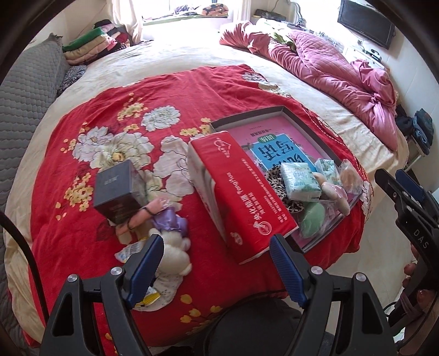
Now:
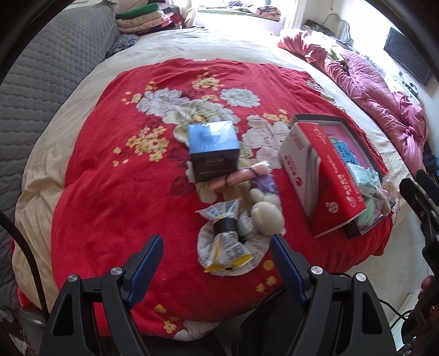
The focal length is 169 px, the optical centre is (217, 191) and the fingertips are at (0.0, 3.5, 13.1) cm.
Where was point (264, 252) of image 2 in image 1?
[173, 289]
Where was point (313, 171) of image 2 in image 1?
[211, 196]
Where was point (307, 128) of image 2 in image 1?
[204, 143]
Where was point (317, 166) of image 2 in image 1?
[212, 191]
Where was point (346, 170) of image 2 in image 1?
[260, 183]
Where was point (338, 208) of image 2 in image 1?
[242, 240]
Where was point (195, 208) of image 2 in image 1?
[115, 251]
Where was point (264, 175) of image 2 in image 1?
[161, 212]
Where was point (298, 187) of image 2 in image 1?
[210, 213]
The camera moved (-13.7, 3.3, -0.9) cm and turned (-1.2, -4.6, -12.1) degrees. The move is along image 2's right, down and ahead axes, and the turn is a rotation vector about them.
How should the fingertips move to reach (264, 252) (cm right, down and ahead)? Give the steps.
In image 1: (173, 289)
Lens distortion: too large to triangulate
Depth: about 21.9 cm
Right of the camera: about 6.5 cm
Down from the camera: about 8.6 cm
From the fingertips = (right, down, depth) - fingertips = (6.5, 8.6, 21.9) - (0.0, 3.5, 13.1) = (6.5, 5.1, 8.8) cm
Between the fingers? no
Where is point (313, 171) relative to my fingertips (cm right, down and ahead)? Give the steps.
In image 1: (211, 196)
Lens distortion: too large to triangulate
Depth: about 22.6 cm
Right of the camera: about 14.5 cm
Down from the camera: about -3.1 cm
From the fingertips = (right, down, depth) - fingertips = (14.5, -3.1, 22.6) - (0.0, 3.5, 13.1) = (14.5, -6.6, 9.5) cm
Between the fingers? no
